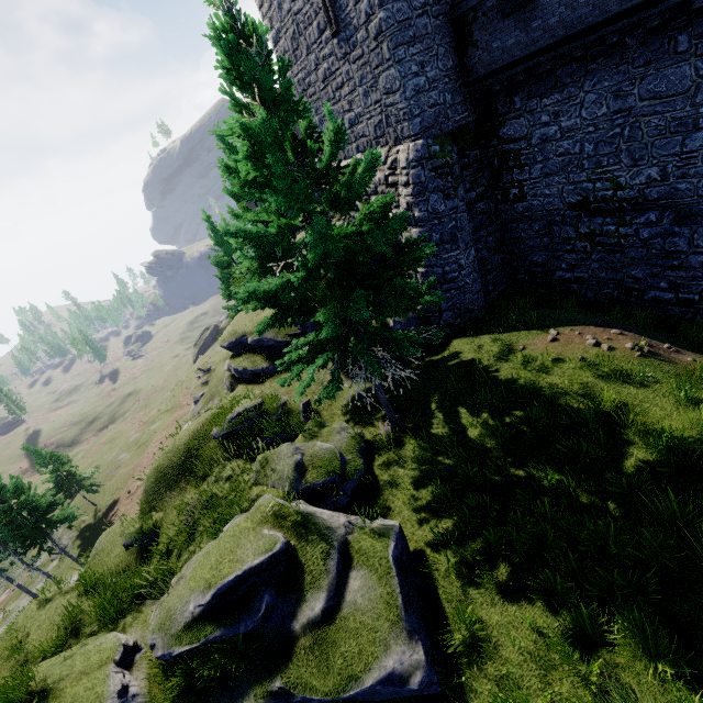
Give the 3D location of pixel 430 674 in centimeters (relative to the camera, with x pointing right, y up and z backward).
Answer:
(146, -602, -654)

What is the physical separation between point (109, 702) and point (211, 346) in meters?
71.7

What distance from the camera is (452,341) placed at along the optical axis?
15641 millimetres

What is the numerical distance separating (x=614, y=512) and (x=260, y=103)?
11425mm

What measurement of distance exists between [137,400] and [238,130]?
270 ft

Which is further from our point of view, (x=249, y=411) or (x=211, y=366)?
(x=211, y=366)

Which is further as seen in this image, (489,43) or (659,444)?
(489,43)

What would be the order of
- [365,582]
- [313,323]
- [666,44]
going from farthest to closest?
[313,323] > [666,44] > [365,582]

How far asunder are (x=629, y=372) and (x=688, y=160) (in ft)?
24.1

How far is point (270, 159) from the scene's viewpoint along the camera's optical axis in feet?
23.1

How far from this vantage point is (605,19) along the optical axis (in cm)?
1048

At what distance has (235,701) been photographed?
7.00 meters

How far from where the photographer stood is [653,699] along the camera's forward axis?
531cm

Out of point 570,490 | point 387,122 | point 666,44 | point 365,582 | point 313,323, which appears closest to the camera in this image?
point 365,582

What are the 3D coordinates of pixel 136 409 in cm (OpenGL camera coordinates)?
(-4403, -1182, -7206)

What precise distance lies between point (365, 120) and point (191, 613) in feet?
62.7

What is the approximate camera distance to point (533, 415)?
10.0 meters

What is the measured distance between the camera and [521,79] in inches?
517

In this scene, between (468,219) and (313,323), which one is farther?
(313,323)

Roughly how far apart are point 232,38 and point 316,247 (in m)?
4.36

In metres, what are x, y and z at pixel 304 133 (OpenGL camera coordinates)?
(-1.20, 5.63, -9.07)

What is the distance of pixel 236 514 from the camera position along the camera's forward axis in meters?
10.9

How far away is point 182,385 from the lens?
6281 centimetres
